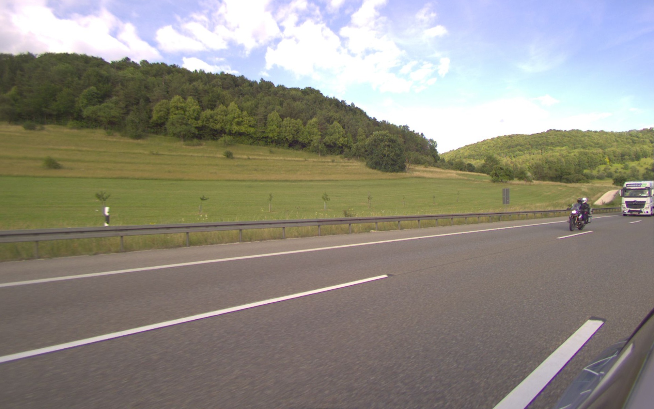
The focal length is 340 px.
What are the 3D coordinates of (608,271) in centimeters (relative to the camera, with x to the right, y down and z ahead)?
(617, 146, 729)

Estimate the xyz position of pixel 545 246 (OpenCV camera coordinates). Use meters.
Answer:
(7.44, 1.47, 11.27)

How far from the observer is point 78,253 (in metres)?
9.65

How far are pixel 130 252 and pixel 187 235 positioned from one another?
7.58 ft

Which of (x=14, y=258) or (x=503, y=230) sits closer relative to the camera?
(x=14, y=258)

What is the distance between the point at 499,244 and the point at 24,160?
98.2 metres

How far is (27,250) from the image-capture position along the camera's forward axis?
960 cm

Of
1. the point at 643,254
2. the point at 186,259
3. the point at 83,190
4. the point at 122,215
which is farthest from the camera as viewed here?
the point at 83,190

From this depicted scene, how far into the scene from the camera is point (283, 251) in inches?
387

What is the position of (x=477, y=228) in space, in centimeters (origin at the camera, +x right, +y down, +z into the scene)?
(843, 147, 1847)

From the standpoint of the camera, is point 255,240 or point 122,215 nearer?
point 255,240

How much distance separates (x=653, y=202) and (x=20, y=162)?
111 m

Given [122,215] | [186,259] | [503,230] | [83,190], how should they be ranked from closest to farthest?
[186,259], [503,230], [122,215], [83,190]

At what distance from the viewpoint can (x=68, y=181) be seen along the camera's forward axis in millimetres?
59323

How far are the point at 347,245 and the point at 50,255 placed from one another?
873cm

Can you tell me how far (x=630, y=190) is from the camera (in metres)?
39.0

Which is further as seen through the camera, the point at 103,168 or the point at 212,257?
the point at 103,168

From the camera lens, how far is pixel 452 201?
74.9 m

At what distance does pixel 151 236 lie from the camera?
496 inches

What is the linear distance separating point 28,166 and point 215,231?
3235 inches

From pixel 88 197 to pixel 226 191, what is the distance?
24.8m

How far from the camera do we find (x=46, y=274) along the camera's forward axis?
6.77 meters

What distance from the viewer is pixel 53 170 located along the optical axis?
68358mm
